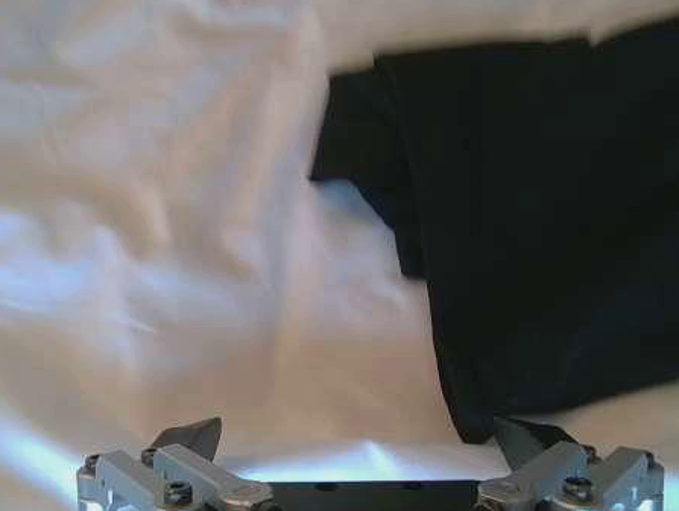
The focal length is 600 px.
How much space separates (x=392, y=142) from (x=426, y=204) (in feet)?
0.123

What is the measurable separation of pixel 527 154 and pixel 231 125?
0.150 metres

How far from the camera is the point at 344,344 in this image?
0.261 m

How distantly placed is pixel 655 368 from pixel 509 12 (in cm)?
21.1

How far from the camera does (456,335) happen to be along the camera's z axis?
10.20 inches

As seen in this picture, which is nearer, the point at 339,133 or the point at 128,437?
the point at 128,437

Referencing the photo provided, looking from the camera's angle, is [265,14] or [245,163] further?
[265,14]

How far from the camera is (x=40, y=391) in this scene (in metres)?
0.245

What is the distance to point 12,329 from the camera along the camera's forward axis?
0.853 ft

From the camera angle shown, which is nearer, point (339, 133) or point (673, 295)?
point (673, 295)

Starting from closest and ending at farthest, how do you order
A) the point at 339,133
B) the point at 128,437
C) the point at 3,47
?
the point at 128,437, the point at 339,133, the point at 3,47

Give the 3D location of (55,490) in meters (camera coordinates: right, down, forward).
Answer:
(-0.111, 0.091, 0.225)

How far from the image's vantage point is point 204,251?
10.96 inches

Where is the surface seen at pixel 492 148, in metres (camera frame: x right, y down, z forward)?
(0.072, -0.050, 0.288)

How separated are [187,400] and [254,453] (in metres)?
0.036

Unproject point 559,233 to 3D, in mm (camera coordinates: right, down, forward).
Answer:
(99, -10, 273)

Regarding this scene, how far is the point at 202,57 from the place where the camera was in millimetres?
345

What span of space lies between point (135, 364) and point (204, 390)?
1.25 inches

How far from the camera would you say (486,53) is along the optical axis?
0.322 meters

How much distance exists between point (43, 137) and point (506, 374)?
0.859ft

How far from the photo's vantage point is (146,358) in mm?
254

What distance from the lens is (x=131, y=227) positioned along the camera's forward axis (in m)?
0.284

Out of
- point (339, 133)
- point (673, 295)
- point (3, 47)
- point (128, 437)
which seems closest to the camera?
point (128, 437)
